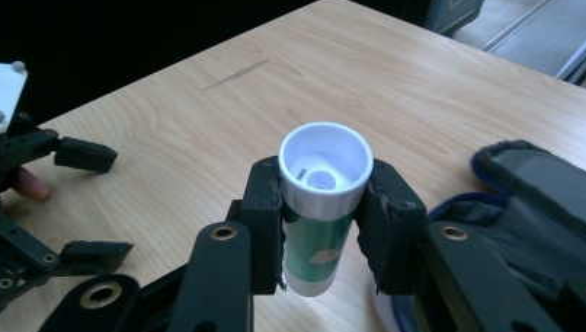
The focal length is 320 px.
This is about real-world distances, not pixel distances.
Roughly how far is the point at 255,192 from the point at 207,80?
30.6 centimetres

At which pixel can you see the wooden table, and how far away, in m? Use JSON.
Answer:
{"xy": [394, 73], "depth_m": 0.356}

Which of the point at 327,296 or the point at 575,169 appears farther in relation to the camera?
the point at 575,169

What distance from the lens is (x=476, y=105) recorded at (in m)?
0.317

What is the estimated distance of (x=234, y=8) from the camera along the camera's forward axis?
2.497 ft

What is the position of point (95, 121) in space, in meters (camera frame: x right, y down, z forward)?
(-0.198, -0.045, 0.317)

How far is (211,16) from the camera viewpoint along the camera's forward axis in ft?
2.404

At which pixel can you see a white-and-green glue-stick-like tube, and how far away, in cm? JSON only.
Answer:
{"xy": [319, 211], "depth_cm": 8.7}

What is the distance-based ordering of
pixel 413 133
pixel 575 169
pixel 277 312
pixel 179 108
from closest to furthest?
pixel 277 312 < pixel 575 169 < pixel 413 133 < pixel 179 108

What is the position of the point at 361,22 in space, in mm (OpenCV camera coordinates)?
(95, -198, 436)

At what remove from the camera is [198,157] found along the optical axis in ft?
0.920

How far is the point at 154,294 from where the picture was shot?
0.063 meters

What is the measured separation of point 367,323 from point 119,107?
1.013 ft

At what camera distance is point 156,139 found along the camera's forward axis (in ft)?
0.976

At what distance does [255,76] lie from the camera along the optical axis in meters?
0.358

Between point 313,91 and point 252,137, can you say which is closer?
point 252,137

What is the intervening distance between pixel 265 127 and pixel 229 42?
0.171 m

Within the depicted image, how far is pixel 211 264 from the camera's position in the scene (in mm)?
61

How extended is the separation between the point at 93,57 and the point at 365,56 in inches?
20.92
